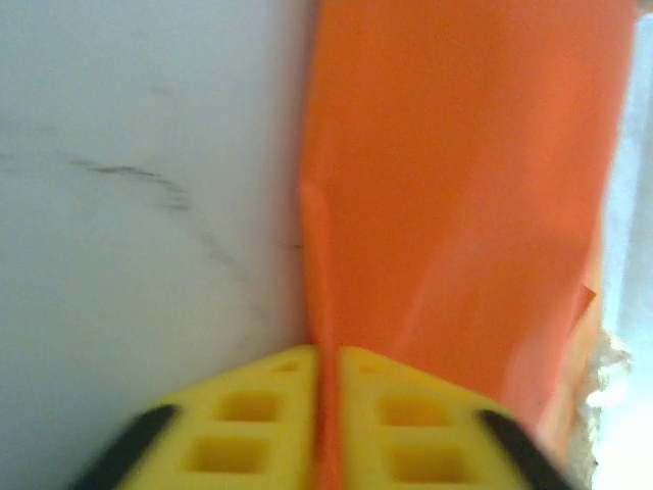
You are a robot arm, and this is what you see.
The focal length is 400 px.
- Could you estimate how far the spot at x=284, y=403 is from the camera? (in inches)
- roughly 2.7 inches
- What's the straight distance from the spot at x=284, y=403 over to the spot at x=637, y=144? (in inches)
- roughly 24.4 inches
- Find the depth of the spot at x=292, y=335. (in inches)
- roughly 3.7 inches
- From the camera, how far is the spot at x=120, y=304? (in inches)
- roughly 2.5 inches
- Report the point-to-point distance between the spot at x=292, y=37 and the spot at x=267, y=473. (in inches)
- roughly 3.1 inches
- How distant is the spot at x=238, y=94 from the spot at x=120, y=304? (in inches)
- roughly 1.7 inches
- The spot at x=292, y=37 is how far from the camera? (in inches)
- roughly 3.3 inches
